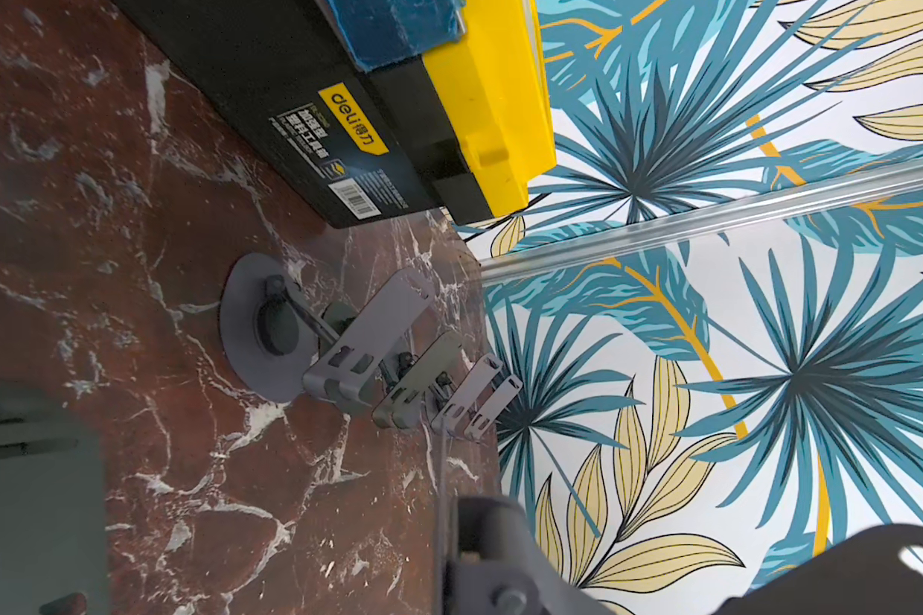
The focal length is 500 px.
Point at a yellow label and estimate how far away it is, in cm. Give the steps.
Position in the image: (339, 99)
Endpoints: (329, 87), (380, 155)
Span in the image = sqrt((380 - 329)^2 + (155 - 87)^2) = 85 px
Physical span ≈ 4.9 cm
Distance from the camera = focal length * physical span / span in the image = 500 * 4.9 / 85 = 28.8 cm
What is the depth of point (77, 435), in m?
0.17
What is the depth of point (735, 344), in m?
0.78
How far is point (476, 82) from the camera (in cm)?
25.6
